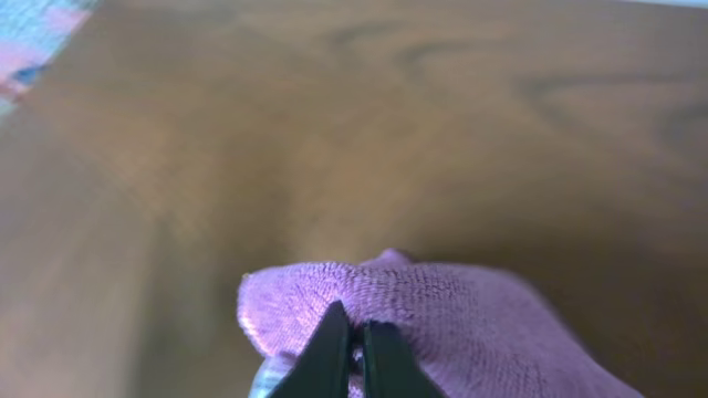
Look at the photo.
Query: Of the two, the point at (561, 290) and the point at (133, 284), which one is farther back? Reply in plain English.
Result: I'd go with the point at (133, 284).
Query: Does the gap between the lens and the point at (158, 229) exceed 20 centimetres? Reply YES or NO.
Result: YES
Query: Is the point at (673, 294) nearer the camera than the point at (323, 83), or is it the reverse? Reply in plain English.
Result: That would be the point at (673, 294).
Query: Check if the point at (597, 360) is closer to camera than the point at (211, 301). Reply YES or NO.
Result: YES
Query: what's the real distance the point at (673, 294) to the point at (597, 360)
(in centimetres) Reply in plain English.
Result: About 5.6 centimetres, straight-line.
